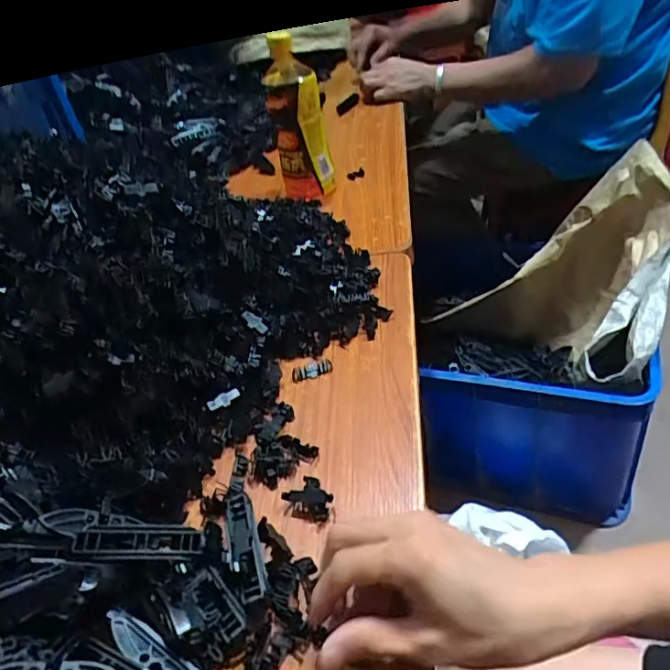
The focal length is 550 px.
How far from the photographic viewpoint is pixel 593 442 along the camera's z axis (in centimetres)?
88.1

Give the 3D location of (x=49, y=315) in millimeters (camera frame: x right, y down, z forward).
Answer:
(-191, -13, 371)

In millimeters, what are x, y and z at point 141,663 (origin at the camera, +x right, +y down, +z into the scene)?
(-100, 169, 285)

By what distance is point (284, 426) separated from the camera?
1.401 feet

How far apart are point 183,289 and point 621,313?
0.680m

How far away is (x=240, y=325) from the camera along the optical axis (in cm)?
47.1

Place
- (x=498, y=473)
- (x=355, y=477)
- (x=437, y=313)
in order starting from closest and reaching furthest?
(x=355, y=477) < (x=498, y=473) < (x=437, y=313)

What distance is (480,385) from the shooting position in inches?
32.97

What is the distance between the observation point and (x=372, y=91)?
0.995 meters

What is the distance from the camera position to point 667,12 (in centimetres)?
80.9

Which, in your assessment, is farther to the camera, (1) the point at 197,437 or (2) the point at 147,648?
(1) the point at 197,437

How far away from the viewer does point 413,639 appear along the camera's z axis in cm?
25.8

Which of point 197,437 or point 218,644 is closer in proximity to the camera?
point 218,644

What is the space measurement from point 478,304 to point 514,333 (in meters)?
0.153

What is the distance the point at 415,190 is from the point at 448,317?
10.59 inches

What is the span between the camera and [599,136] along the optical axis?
34.93 inches

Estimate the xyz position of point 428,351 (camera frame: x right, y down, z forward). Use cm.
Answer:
(20.4, 3.5, 120.9)

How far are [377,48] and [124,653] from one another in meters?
1.139

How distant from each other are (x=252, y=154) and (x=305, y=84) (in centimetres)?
22.0

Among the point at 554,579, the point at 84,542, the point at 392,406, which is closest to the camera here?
the point at 554,579

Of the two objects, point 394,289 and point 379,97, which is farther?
point 379,97

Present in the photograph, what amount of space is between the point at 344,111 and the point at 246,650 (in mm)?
922

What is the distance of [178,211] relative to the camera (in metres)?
0.476
